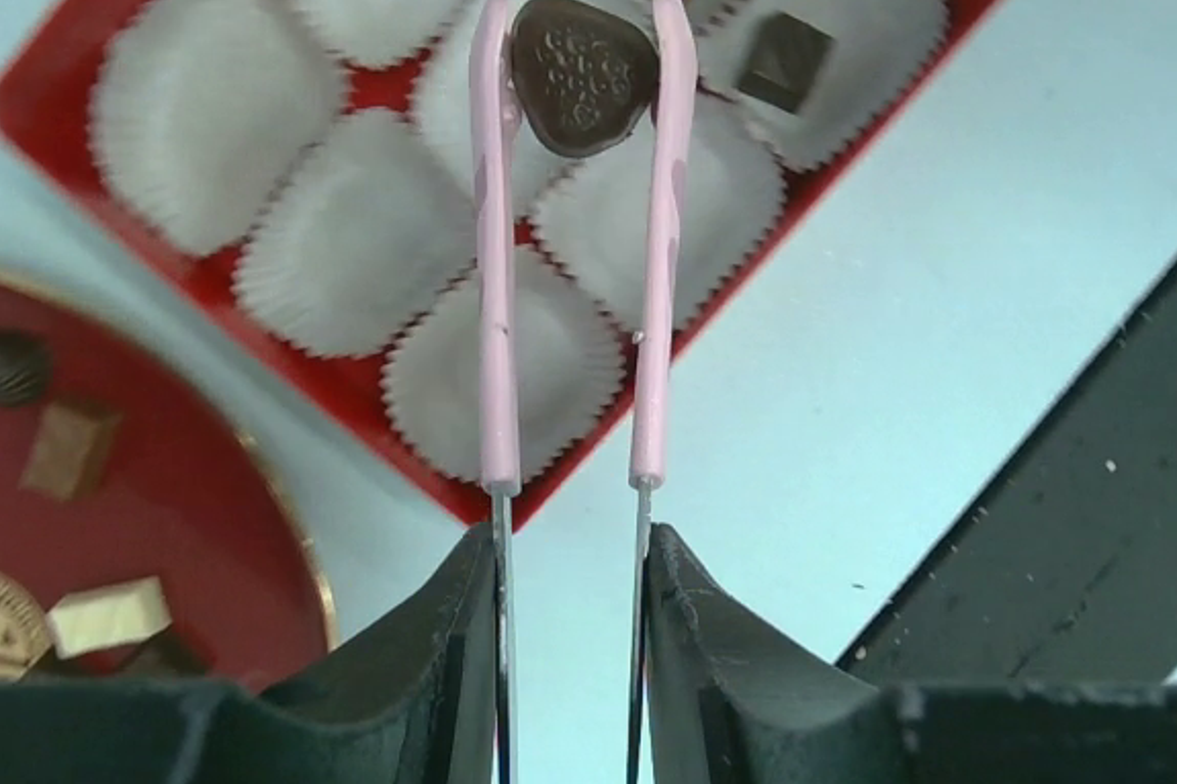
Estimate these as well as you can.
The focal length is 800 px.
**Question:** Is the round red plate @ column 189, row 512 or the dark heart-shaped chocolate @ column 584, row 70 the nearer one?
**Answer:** The dark heart-shaped chocolate.

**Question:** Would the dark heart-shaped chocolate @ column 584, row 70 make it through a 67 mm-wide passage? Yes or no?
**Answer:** Yes.

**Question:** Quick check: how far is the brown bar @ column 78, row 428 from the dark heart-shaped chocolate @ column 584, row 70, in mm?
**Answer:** 228 mm.

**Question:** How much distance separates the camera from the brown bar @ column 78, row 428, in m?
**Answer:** 0.281 m.

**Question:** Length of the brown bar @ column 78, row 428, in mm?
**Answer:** 37 mm.

